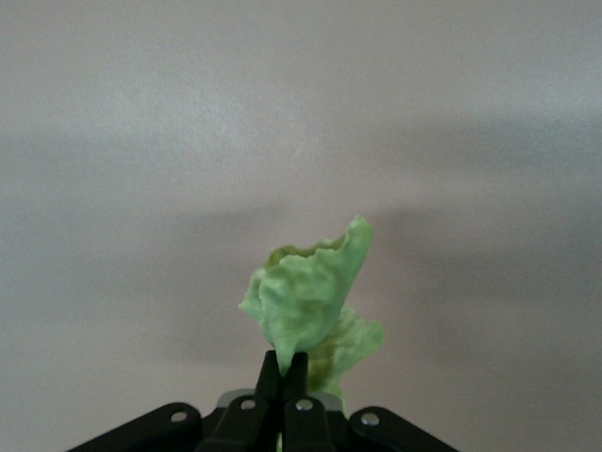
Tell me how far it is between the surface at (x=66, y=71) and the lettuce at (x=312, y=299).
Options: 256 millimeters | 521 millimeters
256 millimeters
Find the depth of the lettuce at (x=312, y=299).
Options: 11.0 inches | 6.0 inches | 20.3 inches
6.0 inches
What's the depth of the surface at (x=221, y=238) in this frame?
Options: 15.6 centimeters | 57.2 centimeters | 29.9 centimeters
29.9 centimeters
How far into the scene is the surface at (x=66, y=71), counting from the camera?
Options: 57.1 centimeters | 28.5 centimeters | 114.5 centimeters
28.5 centimeters
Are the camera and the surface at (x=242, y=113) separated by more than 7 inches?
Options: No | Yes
Yes
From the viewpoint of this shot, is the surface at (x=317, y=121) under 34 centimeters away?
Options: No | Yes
Yes
